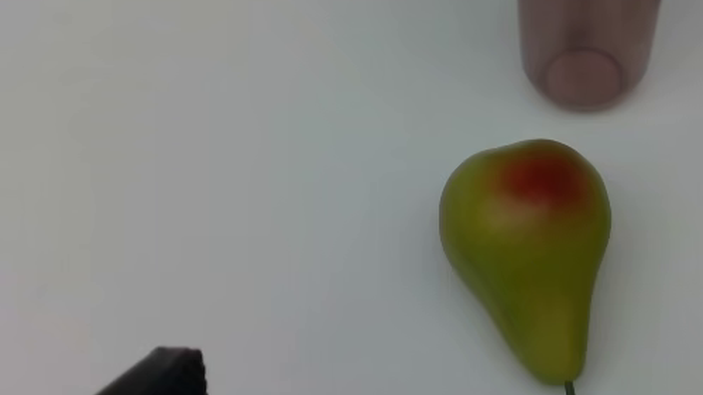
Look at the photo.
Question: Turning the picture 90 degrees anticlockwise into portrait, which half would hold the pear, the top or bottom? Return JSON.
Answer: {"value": "top"}

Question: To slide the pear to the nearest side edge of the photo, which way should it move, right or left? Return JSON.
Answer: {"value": "right"}

